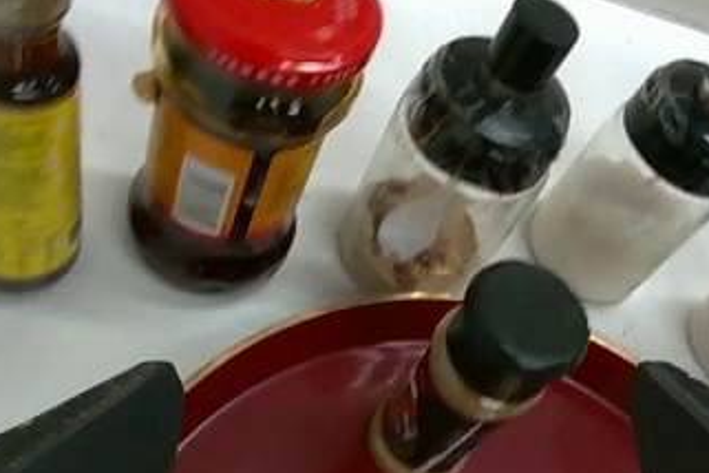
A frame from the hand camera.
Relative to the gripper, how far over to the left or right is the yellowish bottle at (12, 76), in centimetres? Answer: Left: 10.9 cm.
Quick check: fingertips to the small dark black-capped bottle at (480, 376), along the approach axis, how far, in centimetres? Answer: 6.1 cm.
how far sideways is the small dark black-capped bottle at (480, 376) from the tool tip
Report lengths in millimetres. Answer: Right: 20 mm.
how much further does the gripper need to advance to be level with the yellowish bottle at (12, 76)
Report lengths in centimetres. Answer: 11.0 cm.
